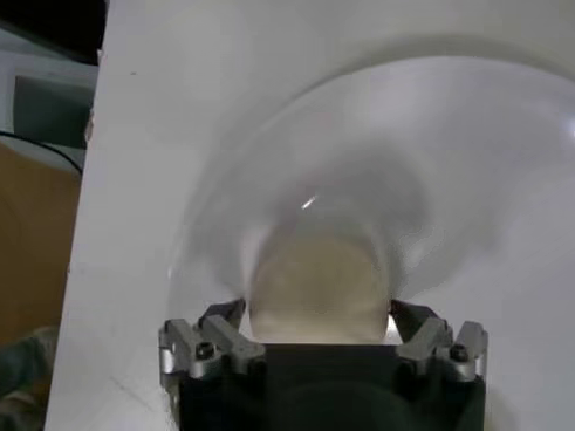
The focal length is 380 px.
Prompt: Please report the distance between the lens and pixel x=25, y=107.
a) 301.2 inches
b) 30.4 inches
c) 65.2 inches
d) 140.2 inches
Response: b

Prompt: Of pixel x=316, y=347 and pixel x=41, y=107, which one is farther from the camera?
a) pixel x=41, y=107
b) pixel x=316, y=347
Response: a

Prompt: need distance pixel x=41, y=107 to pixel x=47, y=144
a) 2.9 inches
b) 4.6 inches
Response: a

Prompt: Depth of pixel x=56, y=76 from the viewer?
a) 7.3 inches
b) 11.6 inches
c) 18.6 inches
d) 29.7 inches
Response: d

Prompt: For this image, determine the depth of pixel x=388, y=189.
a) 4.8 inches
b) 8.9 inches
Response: b

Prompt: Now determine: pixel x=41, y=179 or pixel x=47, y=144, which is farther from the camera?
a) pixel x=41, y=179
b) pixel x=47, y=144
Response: a

